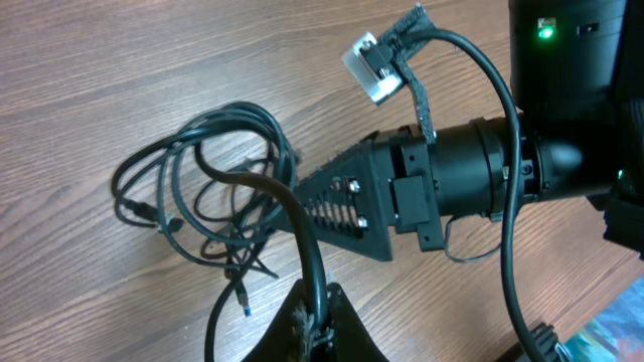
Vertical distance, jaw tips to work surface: 33.6 cm
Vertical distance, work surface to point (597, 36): 33.9 cm
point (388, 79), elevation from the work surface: 26.6 cm
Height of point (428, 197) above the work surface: 28.1 cm
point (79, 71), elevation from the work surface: 0.0 cm
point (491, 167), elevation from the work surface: 28.7 cm
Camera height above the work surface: 42.9 cm
